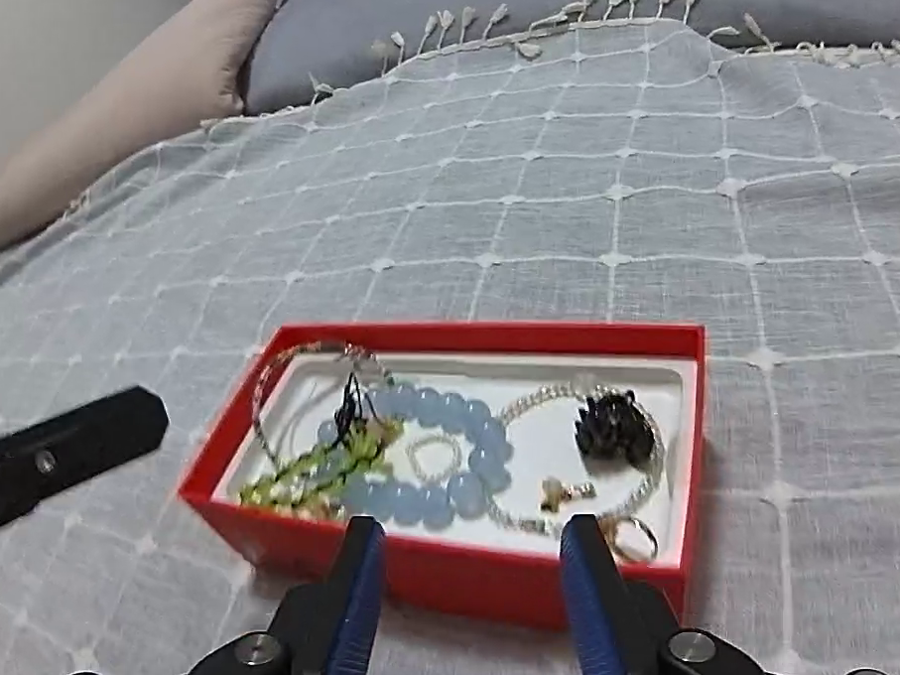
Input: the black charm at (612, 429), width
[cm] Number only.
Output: 2.4
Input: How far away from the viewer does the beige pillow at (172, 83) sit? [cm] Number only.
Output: 71.9
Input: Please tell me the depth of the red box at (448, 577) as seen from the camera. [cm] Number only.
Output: 18.0
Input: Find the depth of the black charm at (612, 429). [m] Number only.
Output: 0.187
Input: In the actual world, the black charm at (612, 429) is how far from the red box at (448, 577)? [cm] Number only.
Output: 6.8
